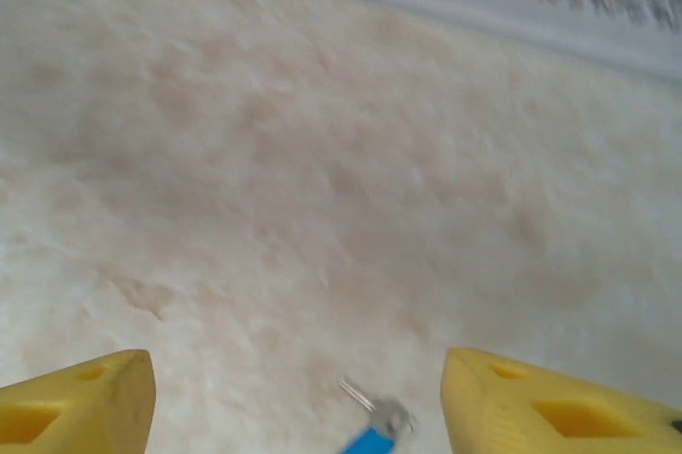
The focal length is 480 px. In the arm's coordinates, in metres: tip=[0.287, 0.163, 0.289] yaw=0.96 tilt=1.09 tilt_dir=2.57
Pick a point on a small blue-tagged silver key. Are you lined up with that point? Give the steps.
Small blue-tagged silver key: pixel (369, 449)
Going straight down, the gripper lands: below the picture
Gap right in the picture ~ 0.028 m
Gap up in the picture ~ 0.022 m
Picture right, in the arm's axes = (cos(yaw), sin(yaw)) = (cos(0.96), sin(0.96)) = (0.574, 0.819)
Picture up, in the arm's axes = (-sin(yaw), cos(yaw)) = (-0.819, 0.574)
Move = gap right * picture right + gap up * picture up = 0.028 * (0.574, 0.819) + 0.022 * (-0.819, 0.574) = (-0.002, 0.036) m
Target = tip + move = (0.287, 0.163) + (-0.002, 0.036) = (0.285, 0.199) m
Distance to move = sqrt((-0.002)**2 + 0.036**2) = 0.036 m
Lined up (within 0.02 m)? 0.036 >= 0.02, so no
